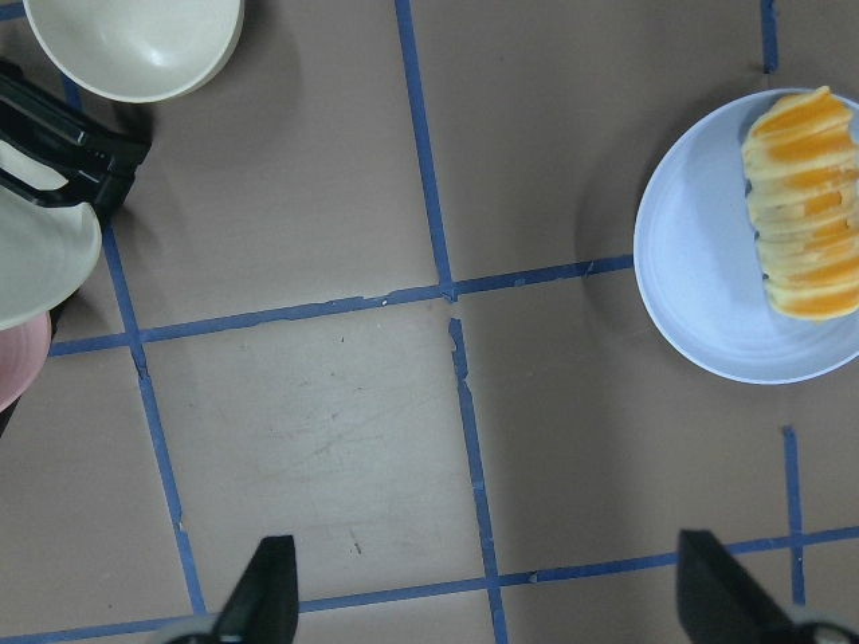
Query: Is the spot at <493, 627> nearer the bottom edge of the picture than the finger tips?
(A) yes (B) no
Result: (A) yes
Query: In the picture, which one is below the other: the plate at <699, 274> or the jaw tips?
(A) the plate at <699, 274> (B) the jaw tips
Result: (B) the jaw tips
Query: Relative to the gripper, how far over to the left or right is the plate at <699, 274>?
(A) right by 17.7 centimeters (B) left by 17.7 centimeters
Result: (A) right by 17.7 centimeters
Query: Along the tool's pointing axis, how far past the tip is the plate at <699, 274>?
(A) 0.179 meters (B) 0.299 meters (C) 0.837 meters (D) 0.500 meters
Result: (B) 0.299 meters
